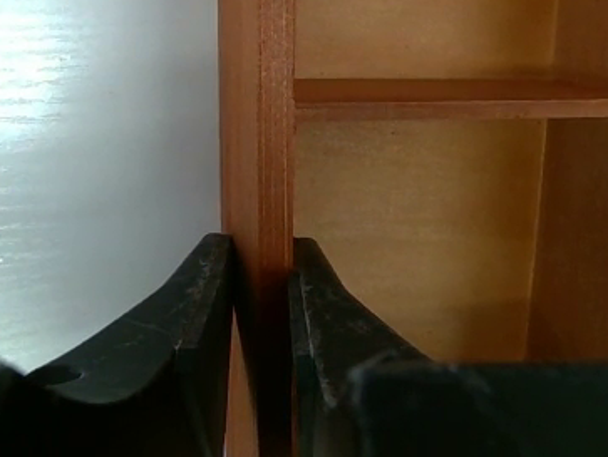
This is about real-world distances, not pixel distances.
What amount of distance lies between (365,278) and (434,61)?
5.7 cm

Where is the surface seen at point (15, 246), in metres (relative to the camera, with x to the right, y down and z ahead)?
(-0.064, 0.004, 0.145)

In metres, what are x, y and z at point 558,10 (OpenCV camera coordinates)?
(0.064, -0.055, 0.162)

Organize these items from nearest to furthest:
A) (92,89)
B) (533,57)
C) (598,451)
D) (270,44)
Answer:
(598,451) < (270,44) < (92,89) < (533,57)

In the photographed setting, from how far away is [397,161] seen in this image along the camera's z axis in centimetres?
16.3

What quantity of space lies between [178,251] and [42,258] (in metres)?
0.031

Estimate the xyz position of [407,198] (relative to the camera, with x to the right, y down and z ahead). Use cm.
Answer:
(2.6, -0.8, 16.7)

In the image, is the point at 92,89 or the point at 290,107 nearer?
the point at 290,107

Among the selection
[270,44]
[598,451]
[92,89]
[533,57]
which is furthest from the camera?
[533,57]

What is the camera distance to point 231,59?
0.126 metres

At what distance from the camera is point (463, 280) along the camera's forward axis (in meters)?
0.179

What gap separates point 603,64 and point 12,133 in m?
0.134

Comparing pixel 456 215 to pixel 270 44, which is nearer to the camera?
pixel 270 44

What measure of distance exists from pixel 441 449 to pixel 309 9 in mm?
128

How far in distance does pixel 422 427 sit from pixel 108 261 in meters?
0.129

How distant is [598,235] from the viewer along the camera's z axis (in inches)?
6.19

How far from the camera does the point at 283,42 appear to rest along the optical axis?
0.102 metres

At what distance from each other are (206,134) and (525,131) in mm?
82

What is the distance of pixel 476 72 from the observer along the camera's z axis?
0.161 metres

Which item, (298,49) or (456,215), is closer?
(298,49)

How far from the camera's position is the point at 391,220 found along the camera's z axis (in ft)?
0.549

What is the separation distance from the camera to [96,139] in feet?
0.469

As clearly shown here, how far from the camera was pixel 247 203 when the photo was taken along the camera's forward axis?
0.119 metres
